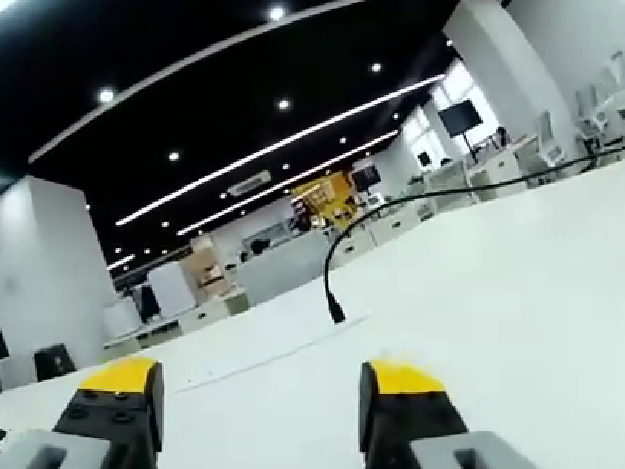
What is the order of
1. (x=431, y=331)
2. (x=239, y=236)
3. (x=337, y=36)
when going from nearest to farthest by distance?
1. (x=431, y=331)
2. (x=337, y=36)
3. (x=239, y=236)

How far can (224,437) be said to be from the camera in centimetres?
23.4

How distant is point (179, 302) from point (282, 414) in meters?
2.334

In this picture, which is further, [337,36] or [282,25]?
[337,36]

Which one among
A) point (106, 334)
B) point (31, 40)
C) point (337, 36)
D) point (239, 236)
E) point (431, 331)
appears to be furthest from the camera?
point (239, 236)

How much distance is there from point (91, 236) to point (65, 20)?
2.413 metres

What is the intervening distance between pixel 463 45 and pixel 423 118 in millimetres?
1790

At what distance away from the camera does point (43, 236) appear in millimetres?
2174

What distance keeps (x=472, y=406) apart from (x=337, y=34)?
12.931 ft

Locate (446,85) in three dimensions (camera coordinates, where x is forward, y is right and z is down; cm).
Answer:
(514.0, 256.4, -263.2)

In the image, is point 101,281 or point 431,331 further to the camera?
point 101,281

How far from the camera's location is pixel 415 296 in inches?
15.83

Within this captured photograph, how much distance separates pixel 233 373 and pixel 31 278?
9.502ft

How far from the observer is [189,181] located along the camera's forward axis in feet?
14.897

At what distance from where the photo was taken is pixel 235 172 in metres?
4.625

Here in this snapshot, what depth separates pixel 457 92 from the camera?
16.527 feet

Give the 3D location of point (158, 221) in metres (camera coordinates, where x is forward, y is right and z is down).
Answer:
(4.509, -2.316, -0.172)

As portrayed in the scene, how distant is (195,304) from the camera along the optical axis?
93.05 inches

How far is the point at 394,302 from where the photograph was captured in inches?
16.71

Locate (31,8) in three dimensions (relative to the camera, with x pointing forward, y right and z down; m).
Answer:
(1.084, -1.757, -1.458)

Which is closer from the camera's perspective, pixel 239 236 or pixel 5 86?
pixel 5 86

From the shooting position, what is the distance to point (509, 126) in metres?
3.597

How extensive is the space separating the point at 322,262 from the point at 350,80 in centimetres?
378.2
